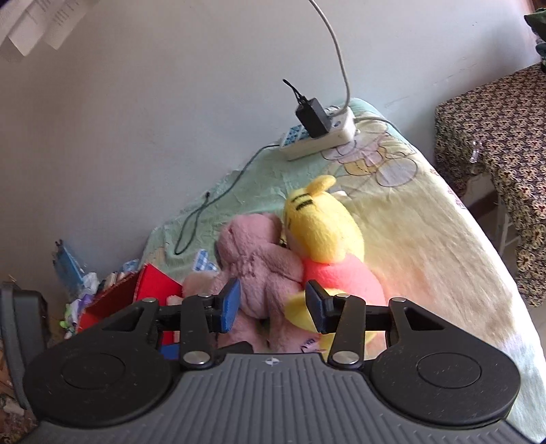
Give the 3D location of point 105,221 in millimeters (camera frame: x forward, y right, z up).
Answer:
(781, -606, 0)

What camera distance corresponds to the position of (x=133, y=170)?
66.6 centimetres

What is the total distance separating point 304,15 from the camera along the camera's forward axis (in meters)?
0.434

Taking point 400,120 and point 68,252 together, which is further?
point 68,252

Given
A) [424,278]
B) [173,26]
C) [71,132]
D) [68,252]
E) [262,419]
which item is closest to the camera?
[262,419]

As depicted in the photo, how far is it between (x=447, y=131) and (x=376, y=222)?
0.462m

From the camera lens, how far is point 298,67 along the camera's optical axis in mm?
521

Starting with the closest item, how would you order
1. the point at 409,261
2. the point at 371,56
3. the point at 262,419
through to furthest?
the point at 262,419 → the point at 409,261 → the point at 371,56

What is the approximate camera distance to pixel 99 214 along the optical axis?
2.486 ft

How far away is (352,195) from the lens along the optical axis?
0.358 m

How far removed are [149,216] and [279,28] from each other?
2.235ft

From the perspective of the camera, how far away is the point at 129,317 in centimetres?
7.5

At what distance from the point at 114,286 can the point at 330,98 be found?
2.051 ft

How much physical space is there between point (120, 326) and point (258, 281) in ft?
0.483

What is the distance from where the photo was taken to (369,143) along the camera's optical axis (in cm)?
40.9

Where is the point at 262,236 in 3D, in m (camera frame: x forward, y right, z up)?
(0.237, -0.010, -0.014)

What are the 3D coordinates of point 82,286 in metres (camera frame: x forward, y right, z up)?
(0.850, -0.824, -0.282)

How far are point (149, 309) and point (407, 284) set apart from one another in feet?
0.780

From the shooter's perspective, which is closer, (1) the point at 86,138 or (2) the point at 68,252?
(1) the point at 86,138

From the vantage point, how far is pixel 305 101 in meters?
0.414

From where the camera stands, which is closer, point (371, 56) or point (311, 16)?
point (311, 16)

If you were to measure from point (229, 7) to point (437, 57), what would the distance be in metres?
0.550

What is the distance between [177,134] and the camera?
613 millimetres
